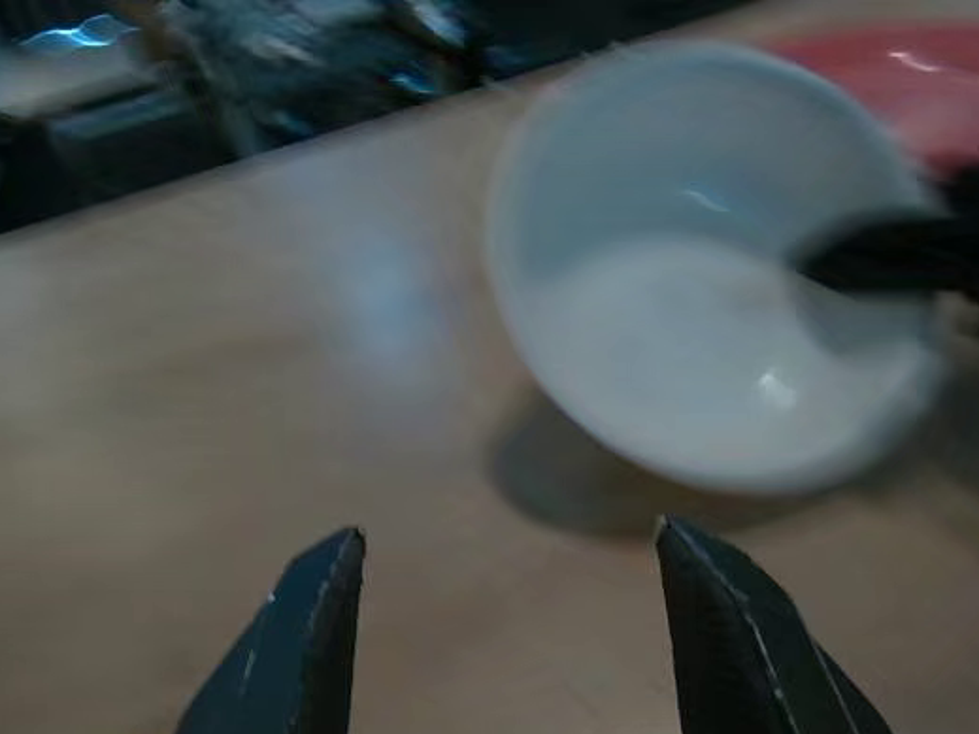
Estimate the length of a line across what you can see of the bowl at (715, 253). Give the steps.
True size ≈ 14.1 cm
Opposite edges: (715, 42), (715, 489)
Apparent size = 489 - 42 = 447 px
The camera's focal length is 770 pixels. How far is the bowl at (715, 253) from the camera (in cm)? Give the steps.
Depth = focal length · true size / apparent size = 770 · 14.1 / 447 = 24.3 cm
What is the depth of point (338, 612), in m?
0.083
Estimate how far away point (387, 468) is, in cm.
27.7
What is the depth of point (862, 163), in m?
0.241
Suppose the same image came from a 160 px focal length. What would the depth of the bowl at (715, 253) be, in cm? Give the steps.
Depth = focal length · true size / apparent size = 160 · 14.1 / 447 = 5.0 cm
